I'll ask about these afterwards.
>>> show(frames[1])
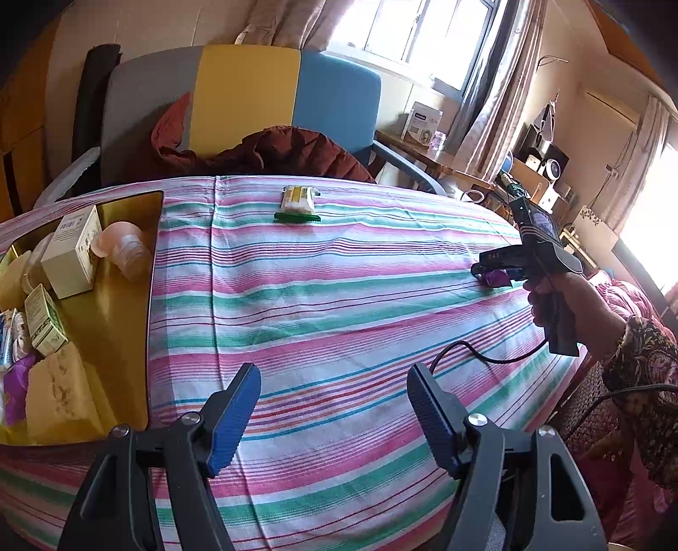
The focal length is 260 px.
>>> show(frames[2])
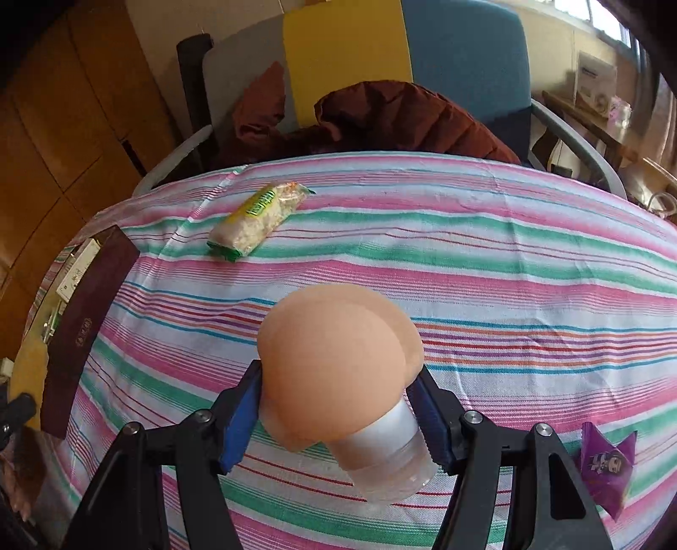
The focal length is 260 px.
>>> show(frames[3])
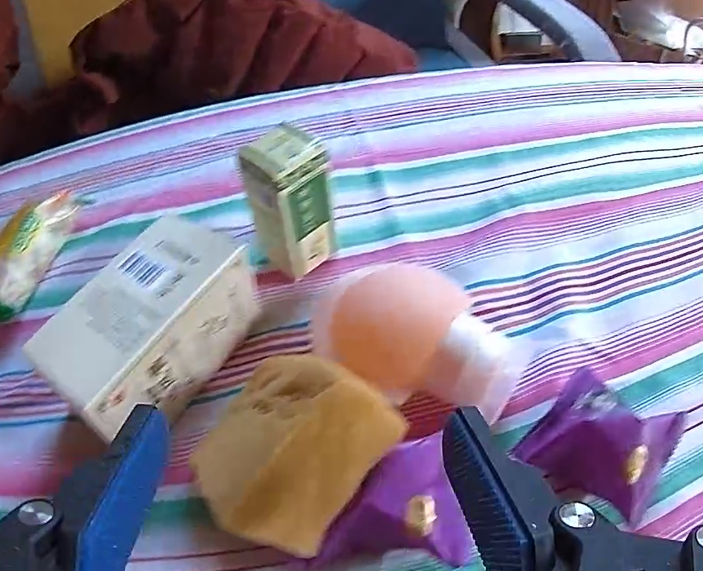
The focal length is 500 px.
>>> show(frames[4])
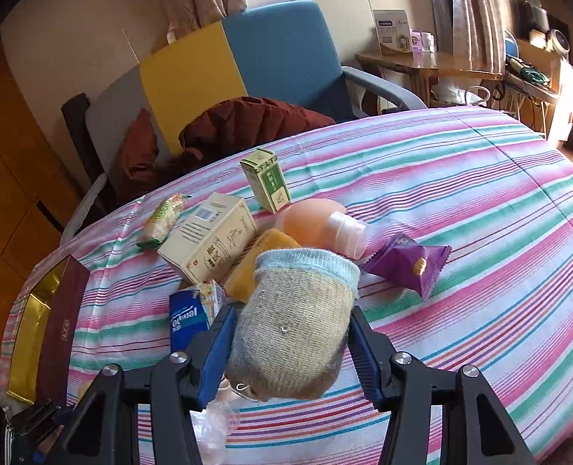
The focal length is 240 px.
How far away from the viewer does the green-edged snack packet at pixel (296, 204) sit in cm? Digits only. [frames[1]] 33.9
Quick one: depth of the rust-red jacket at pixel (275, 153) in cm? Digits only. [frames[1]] 57.5
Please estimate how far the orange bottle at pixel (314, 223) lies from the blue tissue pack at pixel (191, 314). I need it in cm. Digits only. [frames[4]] 13.7
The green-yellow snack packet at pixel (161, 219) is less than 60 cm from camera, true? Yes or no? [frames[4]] yes
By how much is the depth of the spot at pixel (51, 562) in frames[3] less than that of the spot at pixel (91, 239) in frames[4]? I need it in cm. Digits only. 35.8
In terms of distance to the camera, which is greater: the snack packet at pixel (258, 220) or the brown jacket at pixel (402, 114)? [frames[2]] brown jacket
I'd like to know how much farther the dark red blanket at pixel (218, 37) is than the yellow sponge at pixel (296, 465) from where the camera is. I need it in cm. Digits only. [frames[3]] 32.8
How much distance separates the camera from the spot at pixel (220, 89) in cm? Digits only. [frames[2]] 66.5
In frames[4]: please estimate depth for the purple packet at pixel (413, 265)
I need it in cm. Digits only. 16.1
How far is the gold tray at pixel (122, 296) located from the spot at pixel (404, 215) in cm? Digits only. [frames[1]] 46.7
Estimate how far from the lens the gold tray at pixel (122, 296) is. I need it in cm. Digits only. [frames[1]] 19.2
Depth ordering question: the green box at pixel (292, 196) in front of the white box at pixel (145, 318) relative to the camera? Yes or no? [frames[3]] no
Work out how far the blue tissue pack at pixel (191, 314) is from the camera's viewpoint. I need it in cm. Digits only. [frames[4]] 19.0
